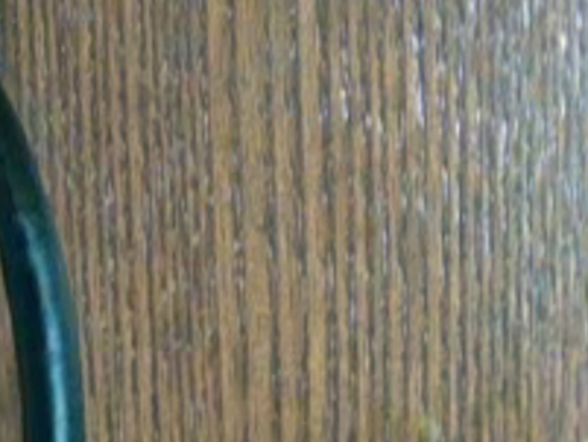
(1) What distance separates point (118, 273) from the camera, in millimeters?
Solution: From the viewpoint of this photo, point (118, 273) is 104 mm away.
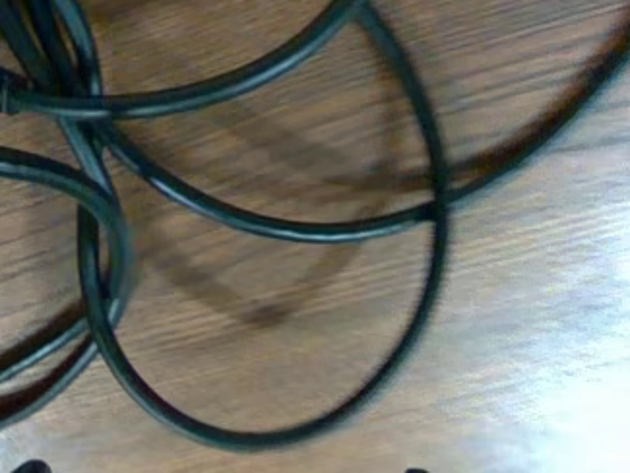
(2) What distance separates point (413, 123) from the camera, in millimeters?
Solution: From the viewpoint of this photo, point (413, 123) is 183 mm away.
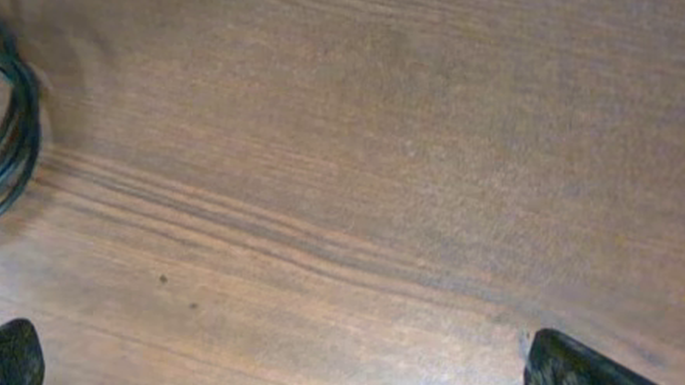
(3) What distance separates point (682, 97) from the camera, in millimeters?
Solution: From the viewpoint of this photo, point (682, 97) is 340 mm away.
